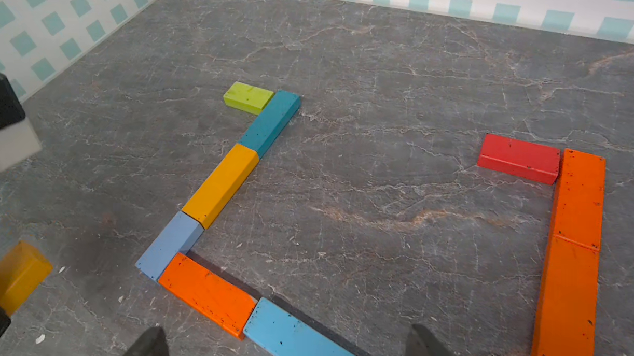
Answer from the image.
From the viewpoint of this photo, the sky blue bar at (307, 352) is 9.8 inches away.
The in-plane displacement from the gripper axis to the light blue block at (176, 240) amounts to 4.1 inches to the left and 4.8 inches down.
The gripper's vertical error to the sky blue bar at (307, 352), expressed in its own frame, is 5.5 inches down.
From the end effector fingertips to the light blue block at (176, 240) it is 9.9 inches.
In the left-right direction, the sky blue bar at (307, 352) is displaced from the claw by 0.5 inches to the right.
